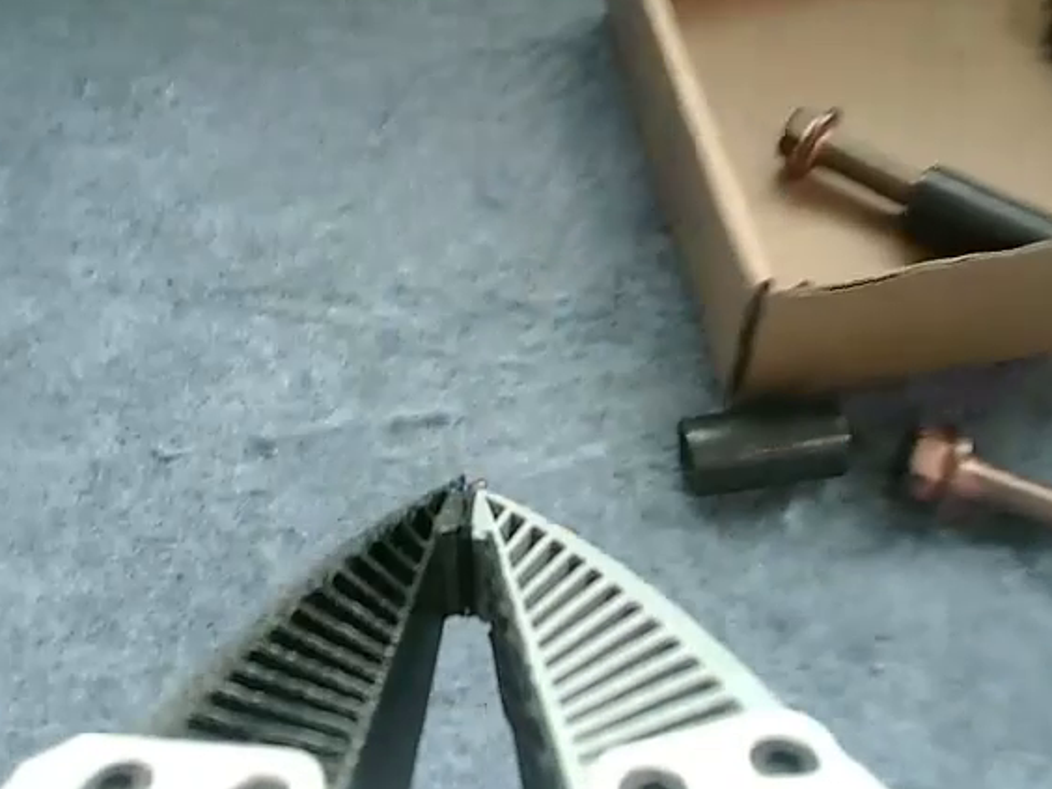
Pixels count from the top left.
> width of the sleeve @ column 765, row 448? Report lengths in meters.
0.017m
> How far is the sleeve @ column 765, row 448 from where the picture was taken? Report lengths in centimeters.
18.4cm
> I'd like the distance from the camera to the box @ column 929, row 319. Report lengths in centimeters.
18.0cm
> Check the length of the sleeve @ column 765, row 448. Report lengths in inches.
1.5in
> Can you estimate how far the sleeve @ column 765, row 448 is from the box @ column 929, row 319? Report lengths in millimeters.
44mm
